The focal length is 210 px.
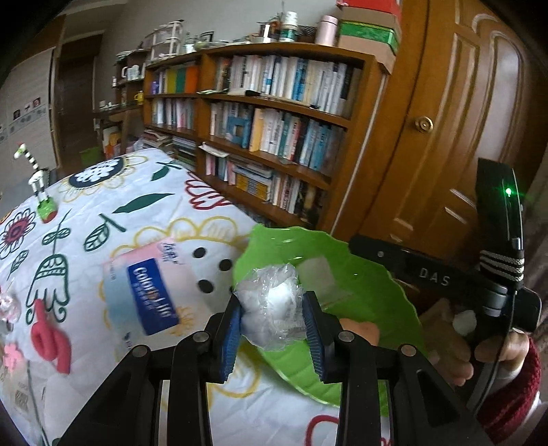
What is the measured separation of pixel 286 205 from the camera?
101.1cm

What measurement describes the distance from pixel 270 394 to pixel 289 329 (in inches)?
3.91

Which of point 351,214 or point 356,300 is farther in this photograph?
point 351,214

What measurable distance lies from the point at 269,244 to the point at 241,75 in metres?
0.957

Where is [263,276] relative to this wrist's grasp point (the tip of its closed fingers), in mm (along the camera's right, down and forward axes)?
(-6, -15, -13)

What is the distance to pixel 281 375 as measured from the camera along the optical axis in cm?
13.6

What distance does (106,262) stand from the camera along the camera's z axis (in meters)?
0.158

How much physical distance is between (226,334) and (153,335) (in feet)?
0.289

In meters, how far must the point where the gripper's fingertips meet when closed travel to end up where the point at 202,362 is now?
0.070

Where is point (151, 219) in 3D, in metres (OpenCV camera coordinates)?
(-0.188, -0.033, 0.279)

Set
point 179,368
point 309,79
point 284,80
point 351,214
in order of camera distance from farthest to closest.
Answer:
1. point 351,214
2. point 284,80
3. point 309,79
4. point 179,368

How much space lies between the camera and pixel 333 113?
26.12 inches

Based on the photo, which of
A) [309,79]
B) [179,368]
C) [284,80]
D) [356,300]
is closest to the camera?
[179,368]

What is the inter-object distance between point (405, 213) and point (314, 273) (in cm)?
81.9

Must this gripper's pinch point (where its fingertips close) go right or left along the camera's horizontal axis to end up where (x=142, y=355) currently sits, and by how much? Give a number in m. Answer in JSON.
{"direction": "left", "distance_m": 0.051}

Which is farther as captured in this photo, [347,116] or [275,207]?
[275,207]

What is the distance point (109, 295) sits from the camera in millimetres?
137

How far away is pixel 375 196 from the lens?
0.867 m

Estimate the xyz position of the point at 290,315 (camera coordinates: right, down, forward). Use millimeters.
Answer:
(8, 41, 114)

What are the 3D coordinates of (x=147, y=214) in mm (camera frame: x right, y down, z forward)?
(-200, -42, 284)

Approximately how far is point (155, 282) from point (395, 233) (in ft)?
3.255

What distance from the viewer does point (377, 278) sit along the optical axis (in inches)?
9.17

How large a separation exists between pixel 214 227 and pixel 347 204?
0.828m

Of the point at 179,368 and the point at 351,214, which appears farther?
the point at 351,214

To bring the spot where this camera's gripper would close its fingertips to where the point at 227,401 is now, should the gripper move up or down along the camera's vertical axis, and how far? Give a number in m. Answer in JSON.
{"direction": "down", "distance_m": 0.104}

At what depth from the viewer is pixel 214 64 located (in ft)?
2.521

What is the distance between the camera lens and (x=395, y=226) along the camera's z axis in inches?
34.22
